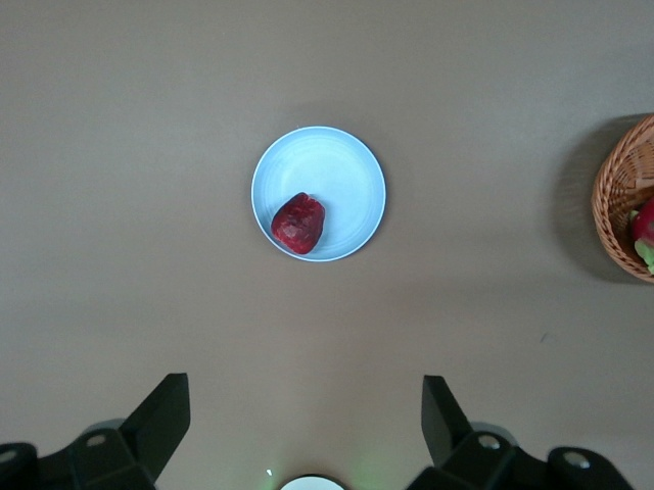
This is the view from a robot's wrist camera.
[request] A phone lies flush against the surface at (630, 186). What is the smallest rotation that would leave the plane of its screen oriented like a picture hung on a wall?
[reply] Approximately 80°
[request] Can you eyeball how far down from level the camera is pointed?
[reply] Approximately 80°
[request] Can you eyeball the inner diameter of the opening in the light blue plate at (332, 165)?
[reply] Approximately 7.4 inches
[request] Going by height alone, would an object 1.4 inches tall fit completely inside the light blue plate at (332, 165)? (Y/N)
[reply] N
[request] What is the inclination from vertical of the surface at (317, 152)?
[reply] Approximately 83°
